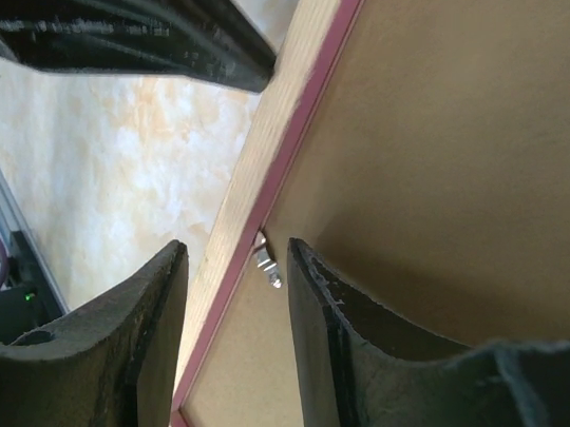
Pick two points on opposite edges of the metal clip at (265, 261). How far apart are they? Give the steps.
Physical size ≈ 1.9 cm
Endpoints: (255, 238), (276, 286)
Size in pixels = sqrt((276 - 255)^2 + (286 - 238)^2) = 52 px
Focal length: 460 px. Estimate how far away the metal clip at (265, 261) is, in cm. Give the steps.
Distance from the camera = focal length * physical size / size in pixels = 460 * 1.9 / 52 = 16.8 cm
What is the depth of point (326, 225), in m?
0.15
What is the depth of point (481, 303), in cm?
11.1
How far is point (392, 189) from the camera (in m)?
0.13
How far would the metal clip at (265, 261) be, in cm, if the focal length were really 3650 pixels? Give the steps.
Distance from the camera = focal length * physical size / size in pixels = 3650 * 1.9 / 52 = 133.4 cm
